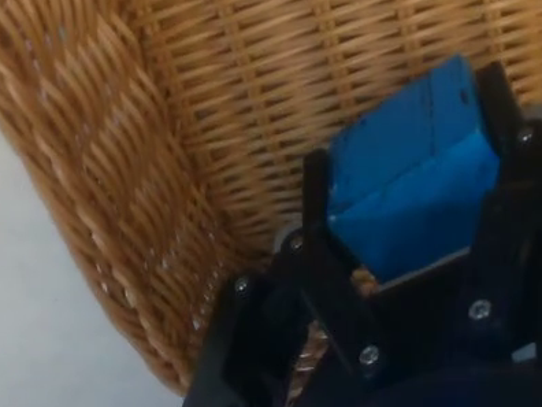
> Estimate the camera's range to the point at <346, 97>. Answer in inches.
11.2 inches or so.
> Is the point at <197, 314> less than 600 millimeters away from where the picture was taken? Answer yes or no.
yes
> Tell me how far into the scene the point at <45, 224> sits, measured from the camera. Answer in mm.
Somewhere near 331 millimeters.
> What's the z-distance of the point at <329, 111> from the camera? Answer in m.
It's about 0.287 meters away.
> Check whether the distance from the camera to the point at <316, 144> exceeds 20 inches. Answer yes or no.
no
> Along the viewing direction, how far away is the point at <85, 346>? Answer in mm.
361 millimeters or so.
